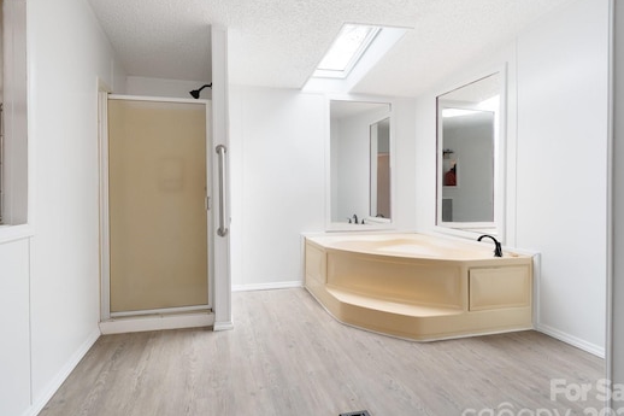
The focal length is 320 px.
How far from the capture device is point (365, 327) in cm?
265

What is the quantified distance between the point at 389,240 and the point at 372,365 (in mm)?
1893

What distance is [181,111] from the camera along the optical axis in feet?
8.75

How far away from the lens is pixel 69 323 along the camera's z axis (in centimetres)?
190

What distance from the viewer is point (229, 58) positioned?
299cm

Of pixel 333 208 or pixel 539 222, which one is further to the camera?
pixel 333 208

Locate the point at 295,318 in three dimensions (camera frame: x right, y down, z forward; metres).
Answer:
(-0.16, 0.97, 2.86)

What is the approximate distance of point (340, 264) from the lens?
3063 millimetres

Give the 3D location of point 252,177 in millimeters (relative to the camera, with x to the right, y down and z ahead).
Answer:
(-715, -359, 3687)

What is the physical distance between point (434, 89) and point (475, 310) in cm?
254

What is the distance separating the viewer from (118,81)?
308 centimetres

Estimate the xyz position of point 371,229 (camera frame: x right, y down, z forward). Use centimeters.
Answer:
(73, 26, 413)

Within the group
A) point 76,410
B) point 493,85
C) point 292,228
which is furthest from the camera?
point 292,228

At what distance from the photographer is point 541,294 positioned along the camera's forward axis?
8.86 feet

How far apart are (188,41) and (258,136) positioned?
1.26 meters

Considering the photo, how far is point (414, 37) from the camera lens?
2.86 m

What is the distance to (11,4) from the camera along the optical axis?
1.34 meters

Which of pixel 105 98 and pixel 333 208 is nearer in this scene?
pixel 105 98

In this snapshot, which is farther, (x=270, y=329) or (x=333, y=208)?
(x=333, y=208)

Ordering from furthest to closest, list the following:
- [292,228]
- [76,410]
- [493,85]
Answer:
[292,228], [493,85], [76,410]

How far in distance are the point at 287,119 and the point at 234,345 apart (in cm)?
252

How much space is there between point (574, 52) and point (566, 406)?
7.47ft

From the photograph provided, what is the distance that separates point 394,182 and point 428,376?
2.57 m
